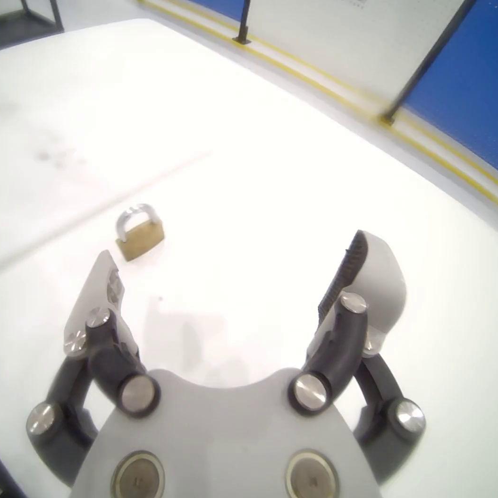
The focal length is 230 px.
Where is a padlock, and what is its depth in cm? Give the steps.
Position in the image: (141, 233)
Endpoints: (116, 242), (159, 217)
Span in the image = sqrt((159 - 116)**2 + (242 - 217)**2) = 50 px
Physical span ~ 4.4 cm
Distance = focal length * physical span / span in the image = 230 * 4.4 / 50 = 20.2 cm
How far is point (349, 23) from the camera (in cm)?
143.3
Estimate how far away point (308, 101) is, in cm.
156.0
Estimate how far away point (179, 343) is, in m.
0.201
